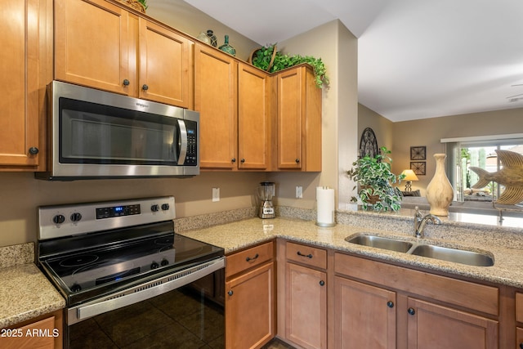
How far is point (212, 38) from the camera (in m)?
2.010
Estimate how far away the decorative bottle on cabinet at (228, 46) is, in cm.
209.6
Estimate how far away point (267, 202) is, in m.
2.559
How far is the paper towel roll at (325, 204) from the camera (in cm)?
216.4
